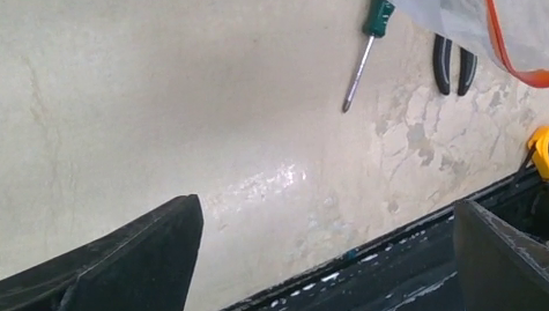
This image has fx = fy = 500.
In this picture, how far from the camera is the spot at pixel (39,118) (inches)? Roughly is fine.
14
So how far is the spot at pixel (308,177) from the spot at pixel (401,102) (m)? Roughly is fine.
0.12
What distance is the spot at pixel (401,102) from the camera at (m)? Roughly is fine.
0.48
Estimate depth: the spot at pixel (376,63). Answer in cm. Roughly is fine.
46
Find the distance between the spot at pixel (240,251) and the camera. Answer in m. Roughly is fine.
0.42
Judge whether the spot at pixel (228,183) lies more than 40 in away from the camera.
no
